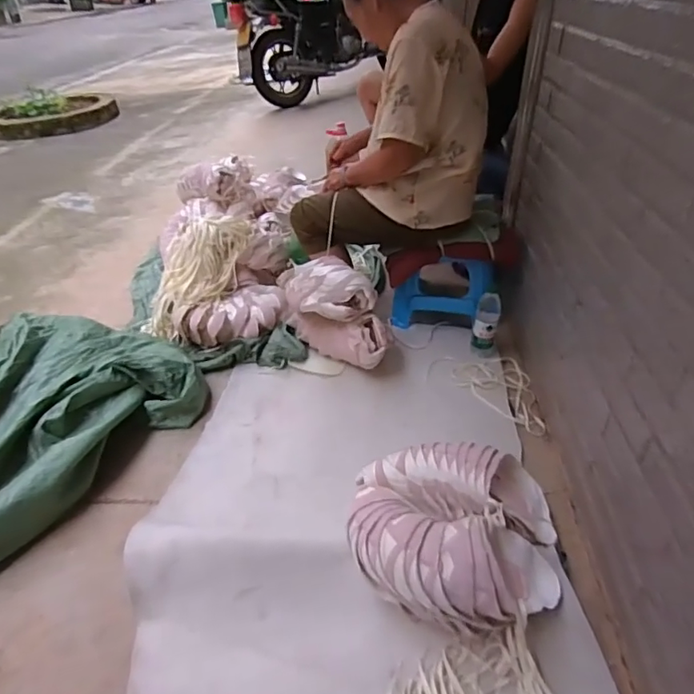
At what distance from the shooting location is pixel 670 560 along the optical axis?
721mm

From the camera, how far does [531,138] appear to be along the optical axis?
1.478 metres

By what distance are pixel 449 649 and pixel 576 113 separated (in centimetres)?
109.8

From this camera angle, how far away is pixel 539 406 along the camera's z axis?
1329 millimetres

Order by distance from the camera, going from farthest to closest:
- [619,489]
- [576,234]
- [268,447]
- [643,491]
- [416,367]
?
1. [416,367]
2. [268,447]
3. [576,234]
4. [619,489]
5. [643,491]

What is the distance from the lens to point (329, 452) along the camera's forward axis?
4.047 ft

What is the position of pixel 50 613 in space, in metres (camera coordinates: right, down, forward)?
(-0.567, 0.509, 0.981)

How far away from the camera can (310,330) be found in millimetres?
1525

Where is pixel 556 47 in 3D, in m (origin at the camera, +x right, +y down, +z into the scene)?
(0.523, -0.747, 1.280)

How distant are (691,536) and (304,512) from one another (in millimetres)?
690

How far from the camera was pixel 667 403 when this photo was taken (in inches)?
29.01

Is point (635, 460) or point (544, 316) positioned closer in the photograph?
point (635, 460)

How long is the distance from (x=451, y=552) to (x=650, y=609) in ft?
0.988

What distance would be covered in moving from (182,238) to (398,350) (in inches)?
29.34

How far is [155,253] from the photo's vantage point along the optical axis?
2256mm

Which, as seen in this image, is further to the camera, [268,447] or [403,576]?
[268,447]

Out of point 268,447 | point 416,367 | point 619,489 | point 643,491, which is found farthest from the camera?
point 416,367

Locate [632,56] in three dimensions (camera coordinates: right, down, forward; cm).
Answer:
(48.2, -49.0, 86.7)

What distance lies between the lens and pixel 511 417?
1293mm

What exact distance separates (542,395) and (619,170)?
602 millimetres

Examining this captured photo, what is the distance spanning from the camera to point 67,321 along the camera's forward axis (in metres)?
1.445

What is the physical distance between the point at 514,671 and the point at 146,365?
104.9 centimetres

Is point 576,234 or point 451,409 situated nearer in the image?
point 576,234
